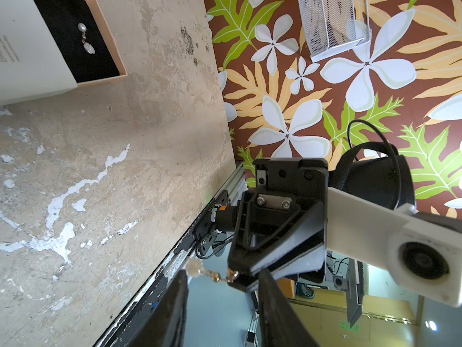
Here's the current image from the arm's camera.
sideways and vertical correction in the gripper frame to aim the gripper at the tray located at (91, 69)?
162 mm left, then 85 mm up

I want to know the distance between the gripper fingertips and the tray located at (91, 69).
About 269 mm

